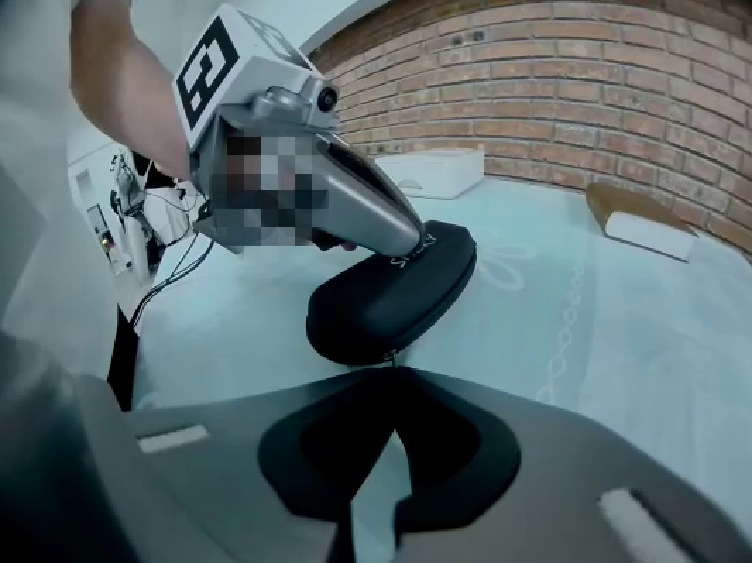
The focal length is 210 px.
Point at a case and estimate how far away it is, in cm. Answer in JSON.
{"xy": [391, 287], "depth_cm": 11.9}
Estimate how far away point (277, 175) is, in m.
0.10
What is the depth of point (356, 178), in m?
0.12
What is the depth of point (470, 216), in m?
0.34
